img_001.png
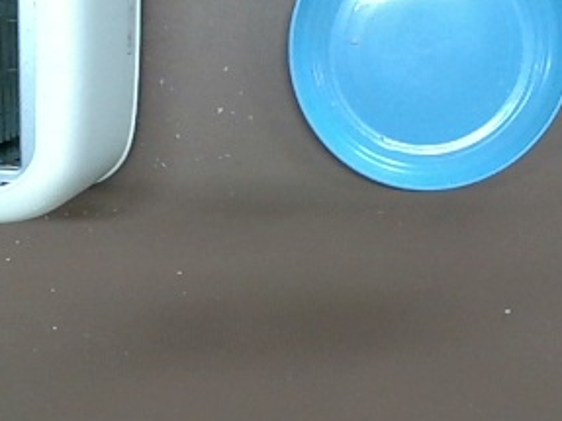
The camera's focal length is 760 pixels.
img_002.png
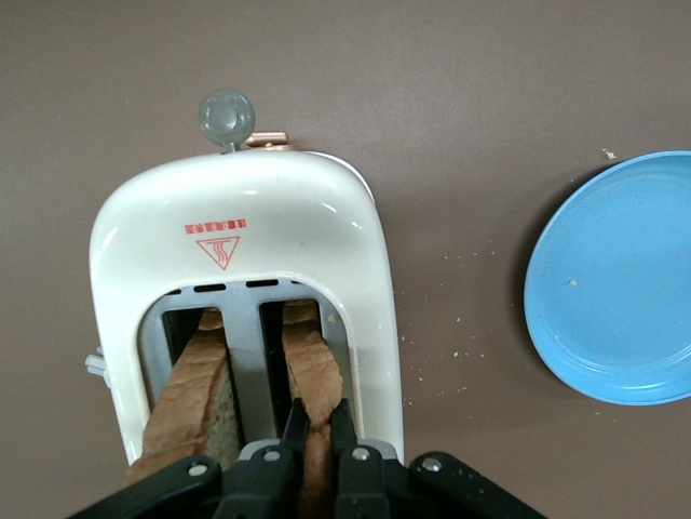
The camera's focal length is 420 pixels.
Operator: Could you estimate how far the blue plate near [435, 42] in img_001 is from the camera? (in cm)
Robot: 53.5 centimeters
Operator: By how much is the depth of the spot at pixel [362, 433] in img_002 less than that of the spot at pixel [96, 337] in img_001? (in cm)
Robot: 41.2 centimeters
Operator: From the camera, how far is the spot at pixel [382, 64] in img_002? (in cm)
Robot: 29.9 centimeters
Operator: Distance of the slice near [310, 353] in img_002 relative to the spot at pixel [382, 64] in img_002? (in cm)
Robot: 22.6 centimeters
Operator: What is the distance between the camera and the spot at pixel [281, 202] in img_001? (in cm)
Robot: 56.9 centimeters
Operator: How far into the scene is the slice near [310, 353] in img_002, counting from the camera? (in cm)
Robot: 16.6 centimeters
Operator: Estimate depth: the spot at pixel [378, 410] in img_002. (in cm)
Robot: 18.2 centimeters
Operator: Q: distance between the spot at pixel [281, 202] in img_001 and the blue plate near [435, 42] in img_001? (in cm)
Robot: 16.1 centimeters
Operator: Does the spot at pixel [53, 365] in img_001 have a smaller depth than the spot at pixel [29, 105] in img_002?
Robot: no
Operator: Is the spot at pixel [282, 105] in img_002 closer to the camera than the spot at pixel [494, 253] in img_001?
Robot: yes
